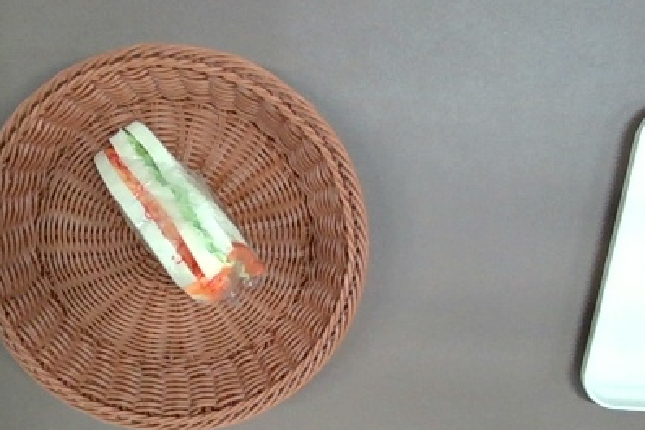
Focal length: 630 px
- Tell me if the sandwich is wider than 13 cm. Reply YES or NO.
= NO
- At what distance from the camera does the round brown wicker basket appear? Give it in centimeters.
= 49.3
